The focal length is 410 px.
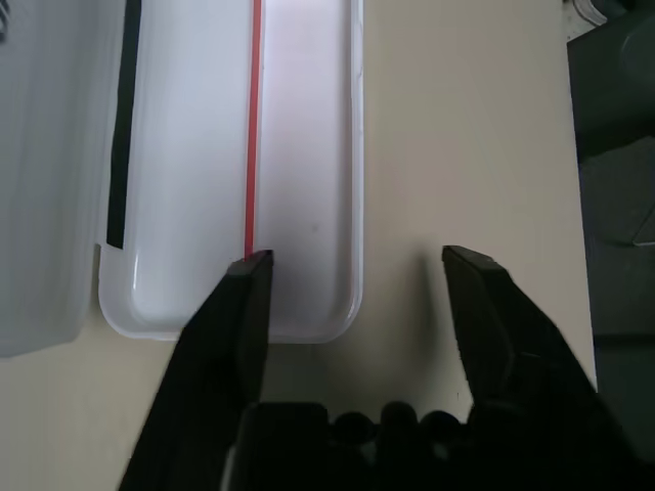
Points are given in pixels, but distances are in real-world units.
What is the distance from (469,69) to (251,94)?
0.086 m

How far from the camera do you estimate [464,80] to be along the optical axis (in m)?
0.158

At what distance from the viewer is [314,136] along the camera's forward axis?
0.152 metres

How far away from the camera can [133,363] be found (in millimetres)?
141

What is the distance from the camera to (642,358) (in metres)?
0.266

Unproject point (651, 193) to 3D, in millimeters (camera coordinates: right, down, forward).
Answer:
(721, -111, 885)

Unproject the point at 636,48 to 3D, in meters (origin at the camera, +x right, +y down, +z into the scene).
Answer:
(0.220, -0.139, 0.285)

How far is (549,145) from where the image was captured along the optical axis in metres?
0.153

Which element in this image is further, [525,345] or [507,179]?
[507,179]

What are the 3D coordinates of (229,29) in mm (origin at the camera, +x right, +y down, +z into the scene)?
(-38, -85, 159)

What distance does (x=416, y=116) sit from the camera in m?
0.156

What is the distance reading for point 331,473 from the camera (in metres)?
0.055

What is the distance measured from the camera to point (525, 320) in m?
0.084

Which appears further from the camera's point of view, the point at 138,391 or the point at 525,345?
the point at 138,391

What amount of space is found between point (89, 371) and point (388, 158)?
132 millimetres

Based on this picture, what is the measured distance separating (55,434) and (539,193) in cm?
19.3

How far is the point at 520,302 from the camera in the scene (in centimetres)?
8.9

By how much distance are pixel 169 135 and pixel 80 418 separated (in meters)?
0.104

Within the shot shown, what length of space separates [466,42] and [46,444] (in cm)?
21.4

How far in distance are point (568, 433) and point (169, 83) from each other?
162 millimetres
